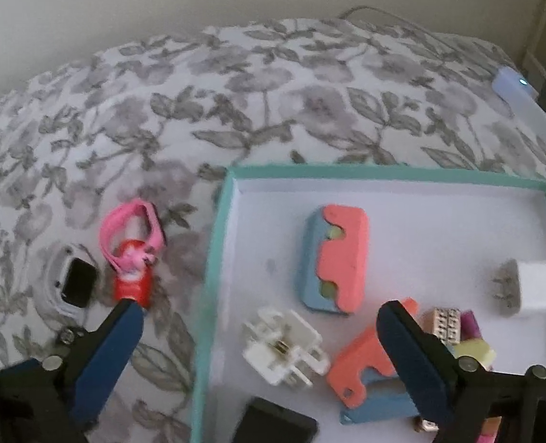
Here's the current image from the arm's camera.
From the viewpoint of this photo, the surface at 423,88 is 27 centimeters away.
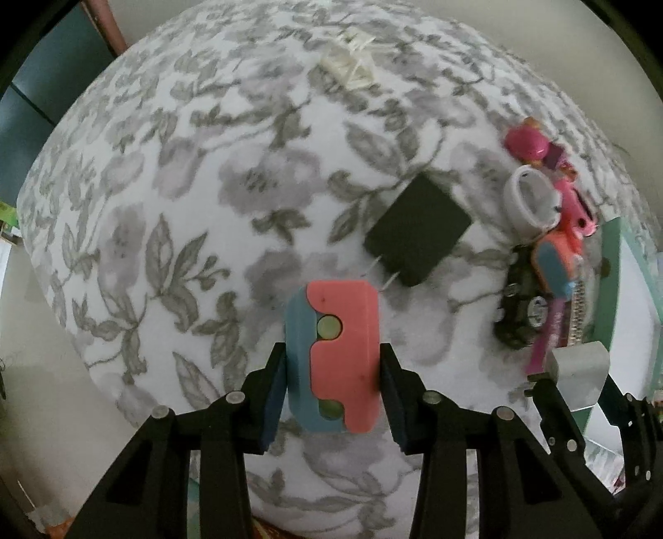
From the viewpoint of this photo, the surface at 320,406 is 10 centimeters away.
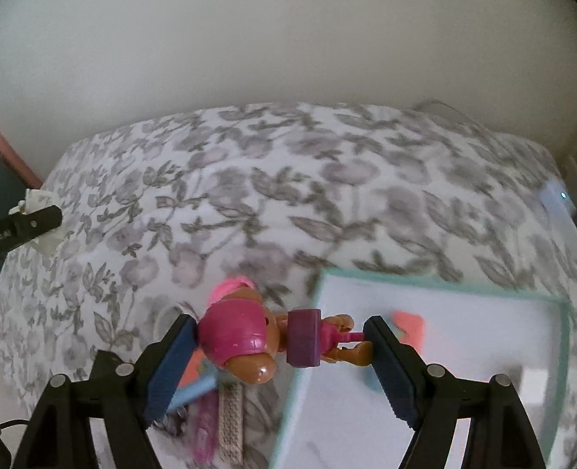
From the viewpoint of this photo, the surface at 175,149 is 40 centimeters away.
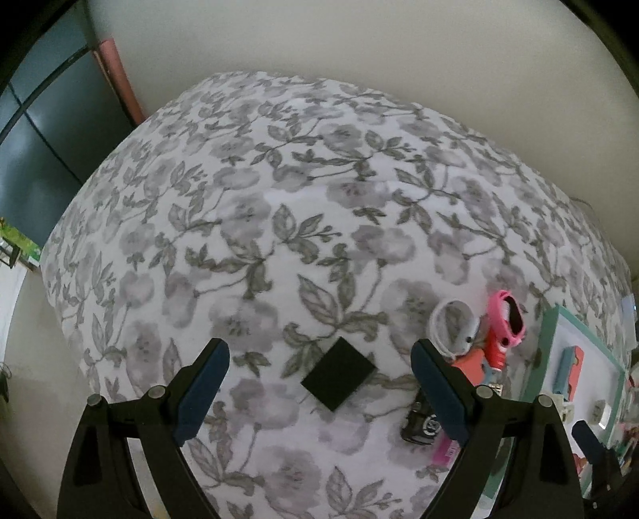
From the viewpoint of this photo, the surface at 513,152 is 32 centimeters away.
